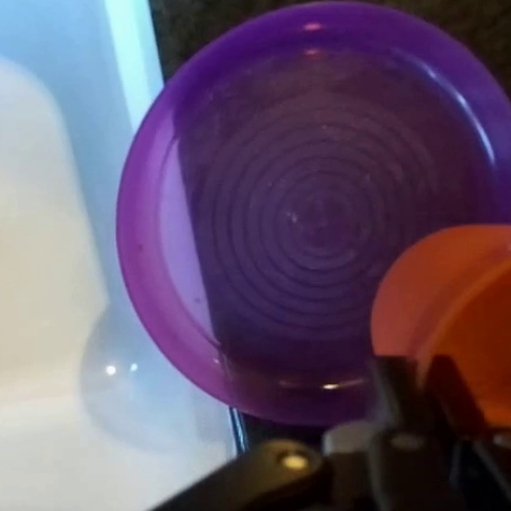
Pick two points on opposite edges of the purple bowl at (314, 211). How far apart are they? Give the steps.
Actual size ≈ 18.5 cm
Edges: (165, 354), (453, 39)
Size in the image = √((453 - 165)² + (354 - 39)²) = 427 px
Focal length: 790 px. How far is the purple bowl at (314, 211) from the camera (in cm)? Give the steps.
Distance = focal length × actual size / size in the image = 790 × 18.5 / 427 = 34.2 cm
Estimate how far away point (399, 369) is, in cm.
16.0
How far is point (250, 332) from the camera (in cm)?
37.8
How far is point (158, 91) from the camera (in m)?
0.327
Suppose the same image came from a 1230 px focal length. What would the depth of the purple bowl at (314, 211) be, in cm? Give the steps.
Distance = focal length × actual size / size in the image = 1230 × 18.5 / 427 = 53.3 cm
